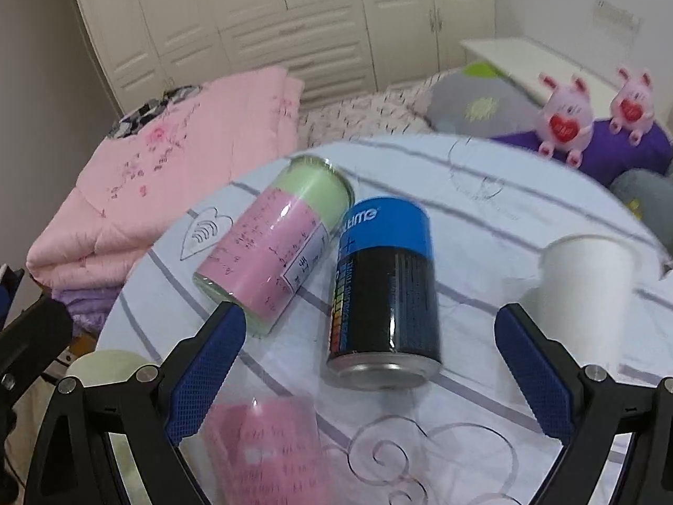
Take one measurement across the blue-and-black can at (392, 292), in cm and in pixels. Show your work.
True size: about 5.9 cm
Opposite edges: (333, 290), (436, 295)
Size in the image = sqrt((436 - 333)^2 + (295 - 290)^2) = 103 px
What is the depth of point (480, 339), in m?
0.195
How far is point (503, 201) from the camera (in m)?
0.276
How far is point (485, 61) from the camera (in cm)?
117.2
